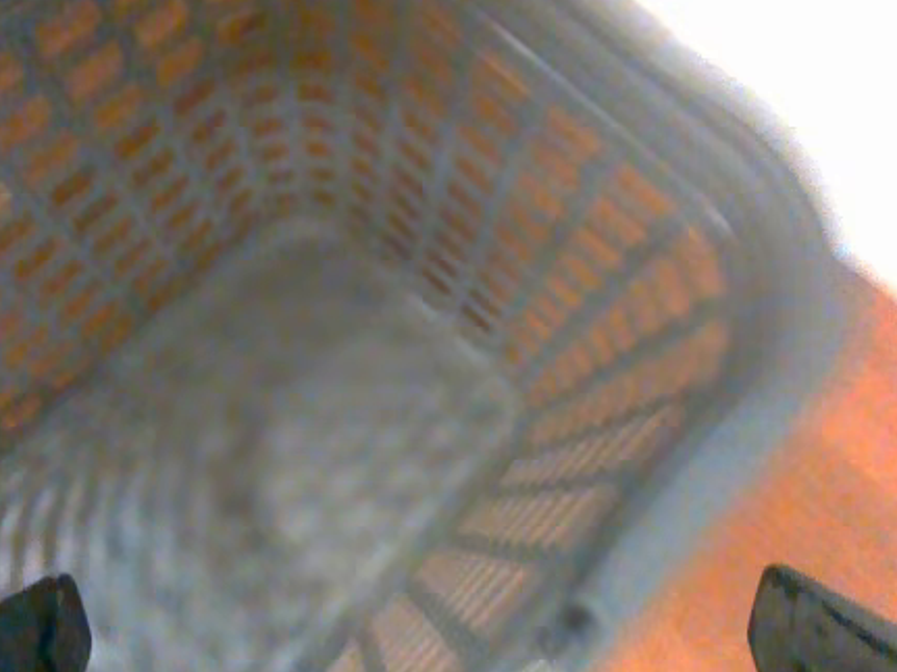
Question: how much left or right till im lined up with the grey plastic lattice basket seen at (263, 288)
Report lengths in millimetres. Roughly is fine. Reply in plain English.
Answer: It's 109 millimetres to the left.

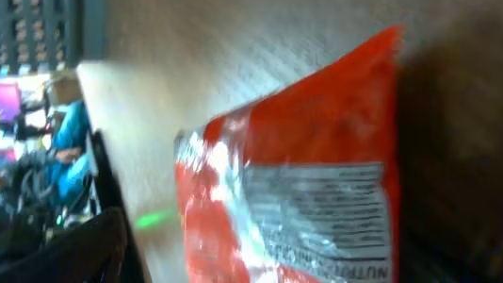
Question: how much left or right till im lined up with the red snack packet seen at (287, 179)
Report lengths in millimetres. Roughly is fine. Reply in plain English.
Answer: It's 11 millimetres to the right.

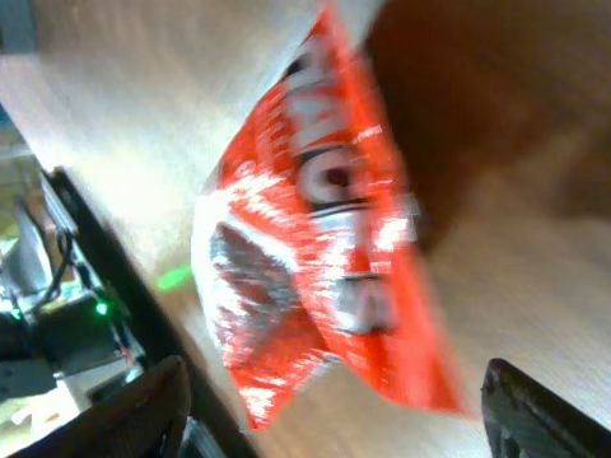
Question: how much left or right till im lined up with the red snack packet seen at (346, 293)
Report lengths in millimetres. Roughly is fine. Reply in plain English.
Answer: It's 3 millimetres to the right.

